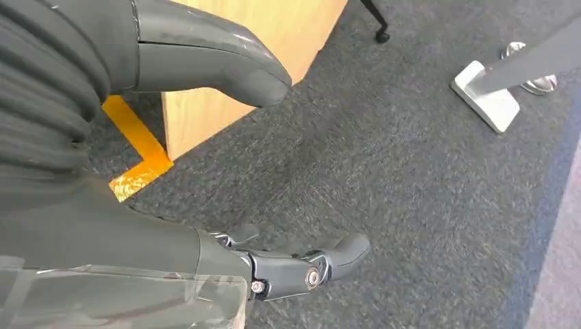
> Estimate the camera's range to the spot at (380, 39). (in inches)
52.5
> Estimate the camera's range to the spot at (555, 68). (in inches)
42.4
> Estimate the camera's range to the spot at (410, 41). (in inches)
57.7
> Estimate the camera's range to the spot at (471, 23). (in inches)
68.4
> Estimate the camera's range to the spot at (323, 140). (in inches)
40.9
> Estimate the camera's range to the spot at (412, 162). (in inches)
44.8
